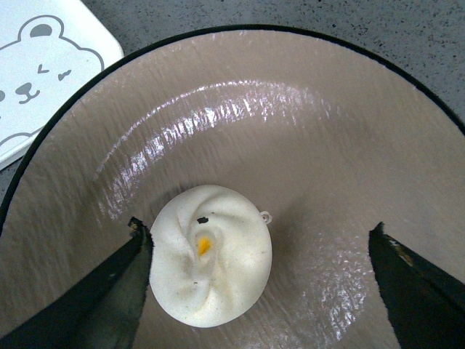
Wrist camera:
Measured from the camera, the plate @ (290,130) is 16.1 cm away.
The bun lies at roughly 11.8 cm from the camera.
The bun lies to the gripper's left.
The TCP must translate sideways to align with the plate, by 2.3 cm right.
